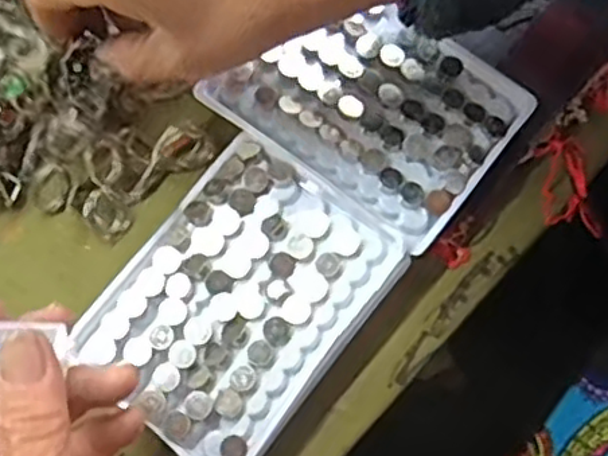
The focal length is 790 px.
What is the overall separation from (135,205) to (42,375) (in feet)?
0.47

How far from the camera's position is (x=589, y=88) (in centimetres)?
38.1

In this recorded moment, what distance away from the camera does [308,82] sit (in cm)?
36.5

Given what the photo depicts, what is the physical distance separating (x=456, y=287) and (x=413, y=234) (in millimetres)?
33

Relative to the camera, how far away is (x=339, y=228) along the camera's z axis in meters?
0.34

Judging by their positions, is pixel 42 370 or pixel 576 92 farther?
pixel 576 92

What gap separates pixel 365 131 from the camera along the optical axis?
36.0 cm

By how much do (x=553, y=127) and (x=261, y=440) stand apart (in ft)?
0.64

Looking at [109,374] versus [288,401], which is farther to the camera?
[288,401]

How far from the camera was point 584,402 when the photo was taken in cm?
44.7

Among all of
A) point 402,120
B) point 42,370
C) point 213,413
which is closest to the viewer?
point 42,370

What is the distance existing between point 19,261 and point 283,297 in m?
0.13

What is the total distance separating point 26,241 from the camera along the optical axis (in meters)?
0.37

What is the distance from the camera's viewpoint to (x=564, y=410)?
17.96 inches

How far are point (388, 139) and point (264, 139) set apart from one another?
0.06 m

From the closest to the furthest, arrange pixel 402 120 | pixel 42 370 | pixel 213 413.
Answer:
pixel 42 370 < pixel 213 413 < pixel 402 120

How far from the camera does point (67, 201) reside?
1.206ft

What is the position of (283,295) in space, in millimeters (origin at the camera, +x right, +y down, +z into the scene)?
(-9, 28, 335)

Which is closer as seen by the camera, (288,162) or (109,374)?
(109,374)

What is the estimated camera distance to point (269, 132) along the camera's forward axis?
36.5 cm

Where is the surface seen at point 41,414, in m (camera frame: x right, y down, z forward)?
(-0.078, 0.056, 0.235)

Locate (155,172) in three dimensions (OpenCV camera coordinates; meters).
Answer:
(-0.070, -0.026, 0.376)

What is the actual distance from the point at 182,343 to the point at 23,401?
9.9cm
